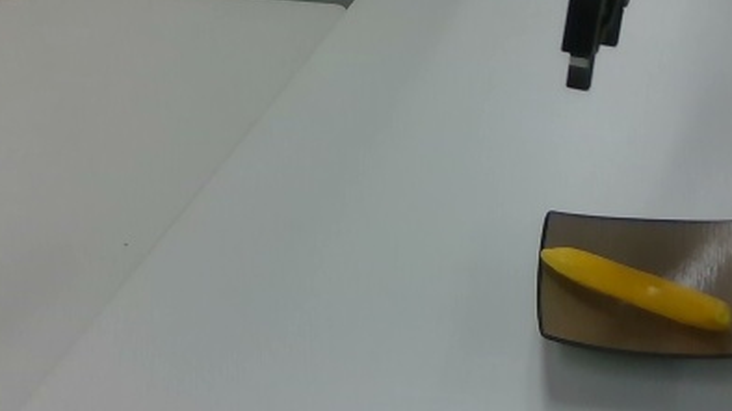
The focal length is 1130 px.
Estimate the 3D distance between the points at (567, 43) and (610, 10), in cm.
5.0
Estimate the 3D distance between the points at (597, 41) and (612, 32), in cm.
10.3
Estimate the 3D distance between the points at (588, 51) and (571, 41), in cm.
1.8
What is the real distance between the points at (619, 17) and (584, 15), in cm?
12.3
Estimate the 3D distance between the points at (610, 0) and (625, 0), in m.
0.072
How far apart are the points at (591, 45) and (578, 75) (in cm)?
4.5
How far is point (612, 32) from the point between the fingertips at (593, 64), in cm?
4.6
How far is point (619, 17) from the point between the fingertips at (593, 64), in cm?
5.3
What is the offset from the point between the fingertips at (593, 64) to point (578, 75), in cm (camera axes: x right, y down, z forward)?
-2.5, 1.9, -5.0
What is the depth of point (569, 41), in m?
0.968
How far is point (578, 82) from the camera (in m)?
1.006
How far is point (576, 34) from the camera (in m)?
0.987
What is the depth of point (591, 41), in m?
0.960
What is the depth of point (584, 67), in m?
0.995
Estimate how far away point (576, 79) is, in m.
1.007
